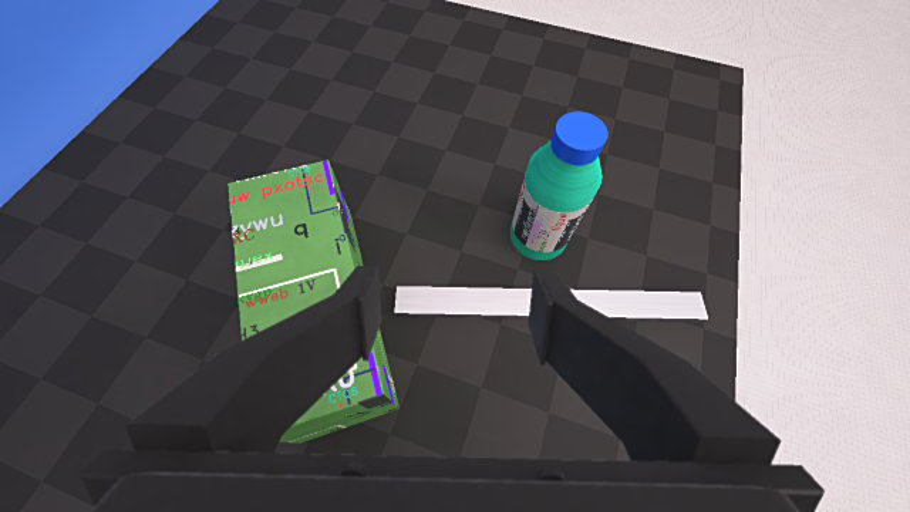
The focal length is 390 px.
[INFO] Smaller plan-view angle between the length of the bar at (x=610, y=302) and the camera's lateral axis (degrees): 1
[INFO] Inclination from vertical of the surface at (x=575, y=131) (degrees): 90
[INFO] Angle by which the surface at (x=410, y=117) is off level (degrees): 0
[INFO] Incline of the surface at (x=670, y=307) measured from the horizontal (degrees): 0
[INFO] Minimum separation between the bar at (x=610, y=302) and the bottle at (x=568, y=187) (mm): 29
